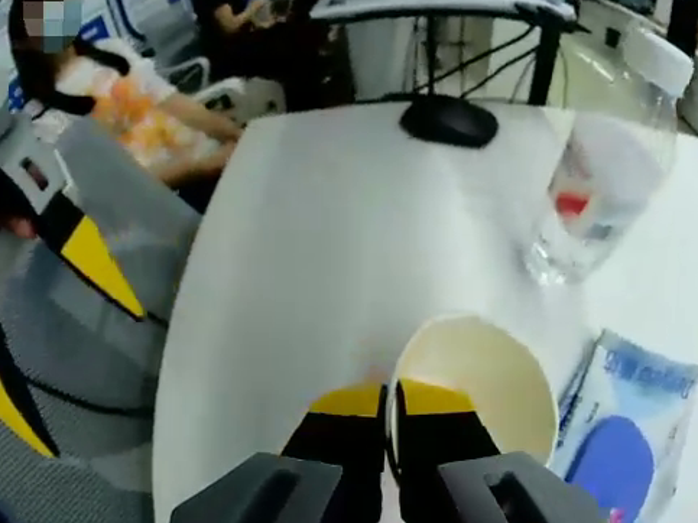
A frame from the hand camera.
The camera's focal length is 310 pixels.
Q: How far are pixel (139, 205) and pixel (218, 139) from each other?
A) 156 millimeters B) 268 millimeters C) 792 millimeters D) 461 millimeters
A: D
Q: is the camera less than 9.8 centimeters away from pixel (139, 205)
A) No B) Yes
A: A
